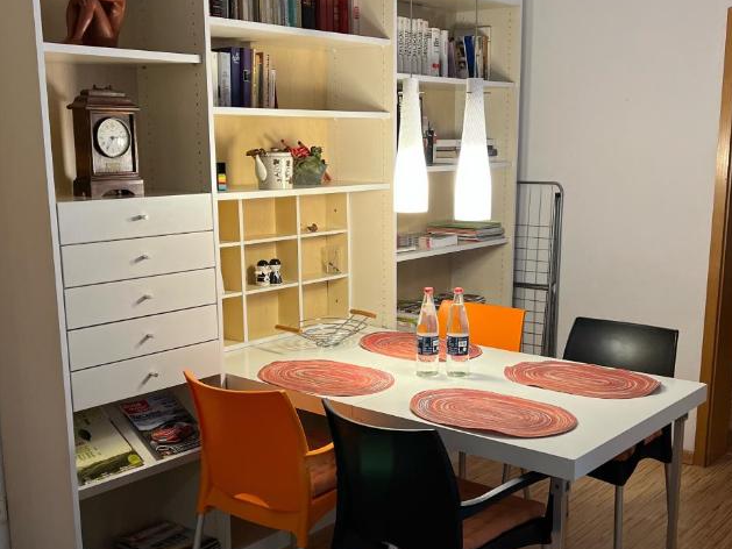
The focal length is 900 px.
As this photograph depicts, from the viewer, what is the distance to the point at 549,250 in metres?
4.70

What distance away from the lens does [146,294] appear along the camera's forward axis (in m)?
2.86

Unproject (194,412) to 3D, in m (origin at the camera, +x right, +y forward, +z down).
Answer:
(-0.61, 3.20, 0.49)

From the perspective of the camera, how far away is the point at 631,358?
10.6 ft

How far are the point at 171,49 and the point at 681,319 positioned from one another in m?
2.66

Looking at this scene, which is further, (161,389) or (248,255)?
(248,255)

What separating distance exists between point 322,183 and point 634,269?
168 centimetres

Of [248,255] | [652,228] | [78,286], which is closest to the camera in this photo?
[78,286]

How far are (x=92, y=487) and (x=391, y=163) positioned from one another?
1.79 meters

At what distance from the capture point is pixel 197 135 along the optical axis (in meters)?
3.06

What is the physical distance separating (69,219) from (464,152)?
1.19m

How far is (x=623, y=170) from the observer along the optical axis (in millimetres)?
4406

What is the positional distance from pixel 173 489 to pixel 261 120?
58.4 inches

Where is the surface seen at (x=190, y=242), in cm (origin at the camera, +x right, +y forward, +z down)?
(-57, 297, -10)

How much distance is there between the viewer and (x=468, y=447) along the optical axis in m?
2.43

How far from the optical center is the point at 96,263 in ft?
8.90

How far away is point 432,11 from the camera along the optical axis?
4.50 meters

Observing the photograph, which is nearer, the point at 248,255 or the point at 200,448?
the point at 200,448

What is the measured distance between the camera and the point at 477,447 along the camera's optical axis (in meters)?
2.40

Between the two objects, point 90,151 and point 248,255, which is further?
point 248,255

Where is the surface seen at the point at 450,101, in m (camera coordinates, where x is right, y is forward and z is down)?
(0.44, 4.65, -0.88)

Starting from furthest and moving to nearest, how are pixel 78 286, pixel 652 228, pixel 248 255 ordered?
pixel 652 228 → pixel 248 255 → pixel 78 286

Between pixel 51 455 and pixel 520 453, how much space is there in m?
1.43
